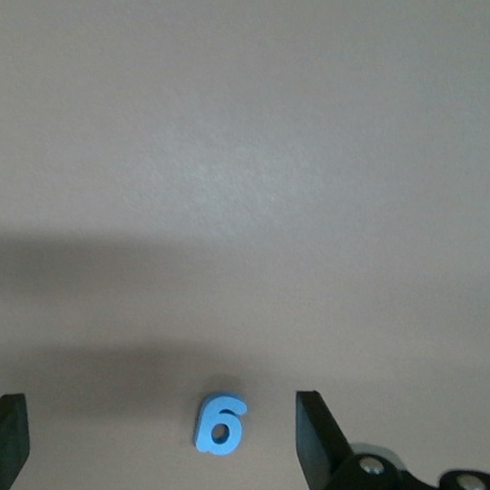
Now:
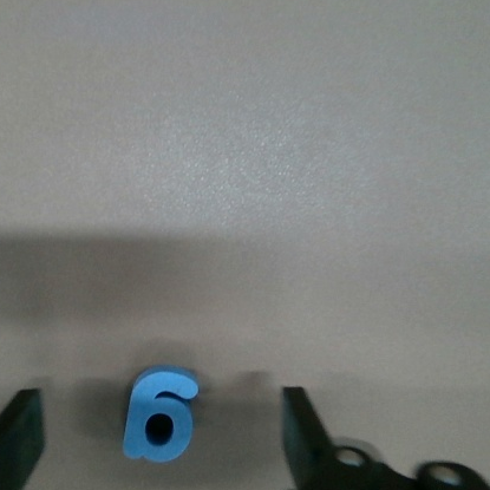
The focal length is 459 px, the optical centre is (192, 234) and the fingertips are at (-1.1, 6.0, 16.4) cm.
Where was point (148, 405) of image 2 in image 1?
[214, 417]
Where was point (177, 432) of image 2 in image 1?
[232, 435]
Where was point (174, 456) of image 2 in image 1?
[228, 451]
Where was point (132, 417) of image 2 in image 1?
[204, 424]
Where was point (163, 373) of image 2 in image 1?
[224, 397]
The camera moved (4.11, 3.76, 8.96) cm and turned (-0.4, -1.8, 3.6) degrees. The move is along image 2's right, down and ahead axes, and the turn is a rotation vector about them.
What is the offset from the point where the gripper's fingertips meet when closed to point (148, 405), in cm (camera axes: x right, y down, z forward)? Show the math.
Same point in image 1: (214, 417)
Lens distortion: small
With the camera's turn undone = (214, 417) rotated by (0.4, 1.8, -3.6) degrees = (240, 412)
Parallax in x = 240 − 148 = 92 px
Pixels from centre = 240 − 192 = 48 px
Depth = (focal length × move right − pixels from centre × move ahead) ÷ parallax = (459 × 4.11 − 48 × 8.96) ÷ 92 = (1886.49 − 430.08) ÷ 92 = 1456.41 ÷ 92 = 15.8 cm
Right of the camera = (x − centre x) × depth ÷ focal length = (148 − 192) × 15.8 ÷ 459 = -1.5 cm
Down from the camera = (y − centre y) × depth ÷ focal length = (405 − 234) × 15.8 ÷ 459 = 5.9 cm
From the fingertips = (right, down, depth) − fingertips = (-1.5, 5.9, 15.8) − (-1.1, 6.0, 16.4) = (-0.4, -0.1, -0.6) cm
Between the fingers? yes
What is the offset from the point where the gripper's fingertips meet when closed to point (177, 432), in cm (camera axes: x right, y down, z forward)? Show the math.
Same point in image 1: (232, 435)
Lens distortion: small
With the camera's turn undone = (232, 435) rotated by (0.4, 1.8, -3.6) degrees = (259, 429)
Parallax in x = 259 − 177 = 82 px
Pixels from centre = 259 − 192 = 67 px
Depth = (focal length × move right − pixels from centre × move ahead) ÷ parallax = (459 × 4.11 − 67 × 8.96) ÷ 82 = (1886.49 − 600.32) ÷ 82 = 1286.17 ÷ 82 = 15.7 cm
Right of the camera = (x − centre x) × depth ÷ focal length = (177 − 192) × 15.7 ÷ 459 = -0.5 cm
Down from the camera = (y − centre y) × depth ÷ focal length = (432 − 234) × 15.7 ÷ 459 = 6.8 cm
From the fingertips = (right, down, depth) − fingertips = (-0.5, 6.8, 15.7) − (-1.1, 6.0, 16.4) = (0.6, 0.8, -0.7) cm
Between the fingers? yes
